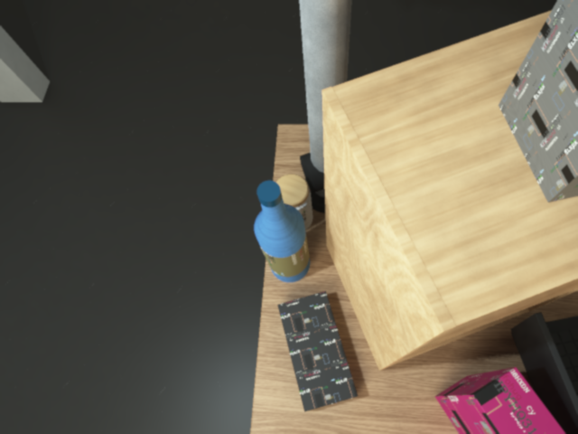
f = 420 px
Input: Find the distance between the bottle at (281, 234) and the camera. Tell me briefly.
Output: 59cm.
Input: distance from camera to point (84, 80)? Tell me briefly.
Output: The camera is 201cm from point (84, 80).
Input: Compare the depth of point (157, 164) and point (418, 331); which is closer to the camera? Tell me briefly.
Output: That would be point (418, 331).
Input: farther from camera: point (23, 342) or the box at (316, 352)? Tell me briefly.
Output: Point (23, 342) is more distant.
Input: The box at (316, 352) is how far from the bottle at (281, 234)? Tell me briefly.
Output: Around 23cm, point to point.
